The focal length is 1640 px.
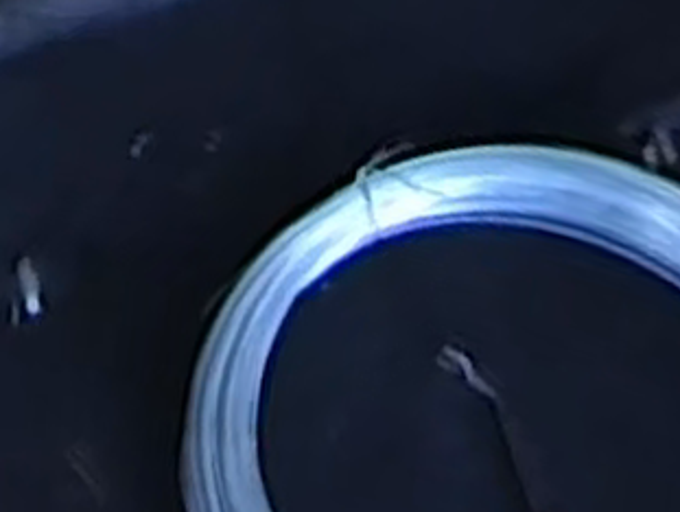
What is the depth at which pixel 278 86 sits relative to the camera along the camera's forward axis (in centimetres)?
121.2

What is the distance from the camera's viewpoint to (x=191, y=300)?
1.17 m

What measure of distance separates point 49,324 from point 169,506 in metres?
0.17

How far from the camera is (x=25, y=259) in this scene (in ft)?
3.81

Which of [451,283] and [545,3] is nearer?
[451,283]

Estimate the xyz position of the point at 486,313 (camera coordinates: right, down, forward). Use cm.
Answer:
(9.6, 3.8, 110.9)

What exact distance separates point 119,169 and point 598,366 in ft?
1.19

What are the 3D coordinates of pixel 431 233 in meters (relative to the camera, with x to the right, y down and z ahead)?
(0.061, -0.016, 1.121)

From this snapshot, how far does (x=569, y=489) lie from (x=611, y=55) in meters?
0.36

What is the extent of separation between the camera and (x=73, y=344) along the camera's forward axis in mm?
1139

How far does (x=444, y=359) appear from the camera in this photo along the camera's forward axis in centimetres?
111.1

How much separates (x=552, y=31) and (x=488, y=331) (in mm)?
276

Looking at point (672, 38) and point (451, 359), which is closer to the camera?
point (451, 359)

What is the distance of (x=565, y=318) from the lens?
1.11 meters

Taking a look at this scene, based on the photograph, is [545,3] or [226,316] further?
[545,3]

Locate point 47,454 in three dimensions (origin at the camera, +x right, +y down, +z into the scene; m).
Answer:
(-0.195, 0.132, 1.086)

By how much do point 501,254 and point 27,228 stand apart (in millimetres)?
336

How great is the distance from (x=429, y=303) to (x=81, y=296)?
0.808ft

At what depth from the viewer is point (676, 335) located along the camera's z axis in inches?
43.39

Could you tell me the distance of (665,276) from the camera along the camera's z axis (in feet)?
3.65

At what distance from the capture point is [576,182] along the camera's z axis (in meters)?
1.12
